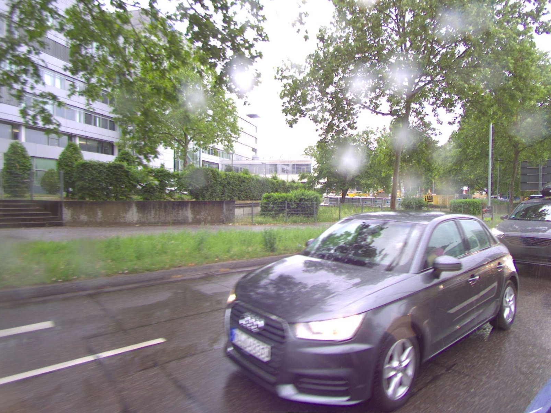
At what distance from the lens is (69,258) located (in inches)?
303

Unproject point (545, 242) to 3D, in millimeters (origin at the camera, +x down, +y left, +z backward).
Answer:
(697, -5479, -6678)

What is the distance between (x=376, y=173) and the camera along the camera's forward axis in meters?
34.6

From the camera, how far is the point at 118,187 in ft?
55.4

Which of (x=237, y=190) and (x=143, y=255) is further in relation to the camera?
(x=237, y=190)

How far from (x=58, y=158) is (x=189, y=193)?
6.24 meters

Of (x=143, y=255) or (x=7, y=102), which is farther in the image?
(x=7, y=102)

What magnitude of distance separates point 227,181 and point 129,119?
13818 mm

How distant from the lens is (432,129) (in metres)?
17.5

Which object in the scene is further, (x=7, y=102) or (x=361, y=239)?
(x=7, y=102)

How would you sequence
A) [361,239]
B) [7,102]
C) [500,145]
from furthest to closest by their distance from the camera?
[500,145], [7,102], [361,239]

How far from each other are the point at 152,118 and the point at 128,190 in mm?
12198

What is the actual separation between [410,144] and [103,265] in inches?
576

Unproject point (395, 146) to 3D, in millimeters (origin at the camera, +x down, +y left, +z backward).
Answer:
(-3204, -6632, -18469)

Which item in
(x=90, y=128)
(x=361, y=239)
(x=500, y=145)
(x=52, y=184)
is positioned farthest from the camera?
(x=90, y=128)

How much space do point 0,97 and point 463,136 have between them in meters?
26.3

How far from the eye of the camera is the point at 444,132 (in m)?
17.3

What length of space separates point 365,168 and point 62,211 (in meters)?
27.3

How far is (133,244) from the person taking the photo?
10.1m

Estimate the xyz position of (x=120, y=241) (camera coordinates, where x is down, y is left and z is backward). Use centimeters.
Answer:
(89, 409, -926)

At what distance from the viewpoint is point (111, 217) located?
1645 centimetres

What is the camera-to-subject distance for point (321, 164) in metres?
36.9

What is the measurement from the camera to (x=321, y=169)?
3689 centimetres
